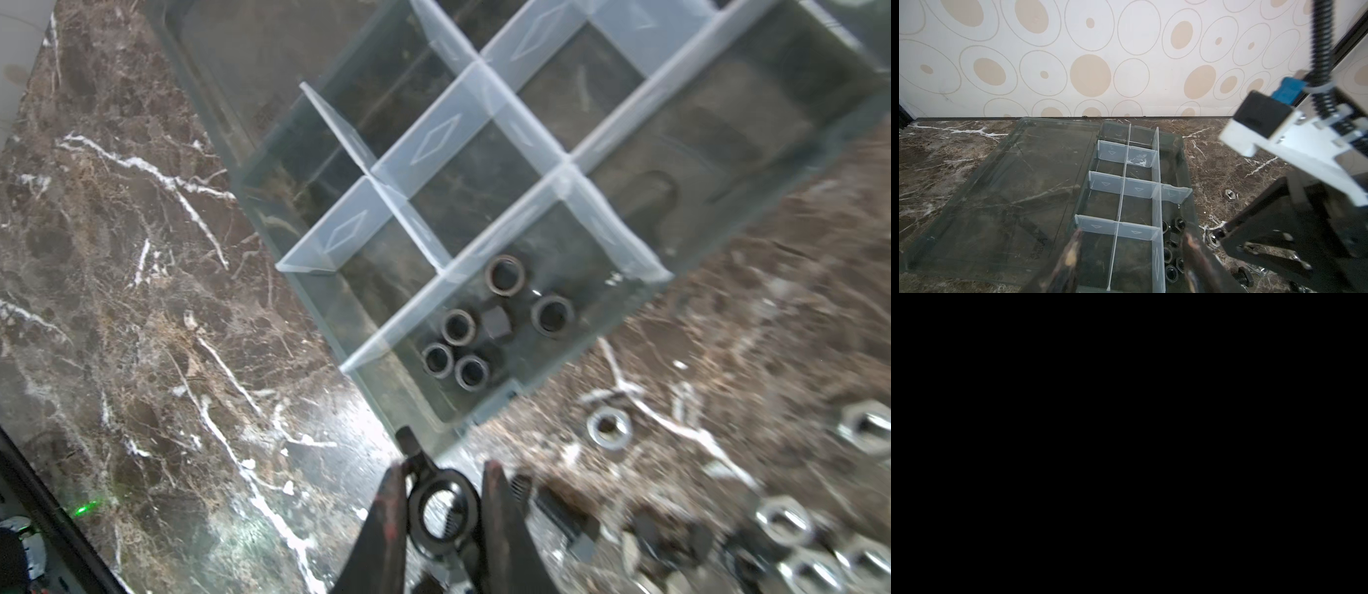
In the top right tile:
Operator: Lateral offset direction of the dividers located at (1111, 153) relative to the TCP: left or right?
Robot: left
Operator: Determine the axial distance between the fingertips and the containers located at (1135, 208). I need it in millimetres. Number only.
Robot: 166
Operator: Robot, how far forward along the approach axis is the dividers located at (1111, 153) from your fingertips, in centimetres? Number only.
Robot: 24.8
